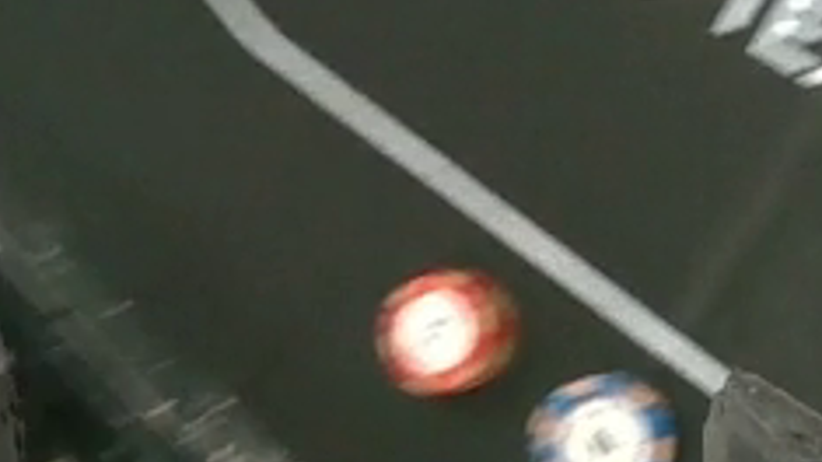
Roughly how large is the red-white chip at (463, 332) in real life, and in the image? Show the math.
Physical size ≈ 4.7 cm
Endpoints: (379, 332), (515, 332)
Apparent size = 515 - 379 = 136 px
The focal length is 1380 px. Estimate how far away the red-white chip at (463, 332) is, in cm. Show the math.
Distance = focal length × physical size / apparent size = 1380 × 4.7 / 136 = 47.7 cm
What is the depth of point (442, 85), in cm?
49.1
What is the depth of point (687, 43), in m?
0.437
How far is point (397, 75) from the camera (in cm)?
50.3
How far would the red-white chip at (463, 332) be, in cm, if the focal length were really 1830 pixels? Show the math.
Distance = focal length × physical size / apparent size = 1830 × 4.7 / 136 = 63.2 cm
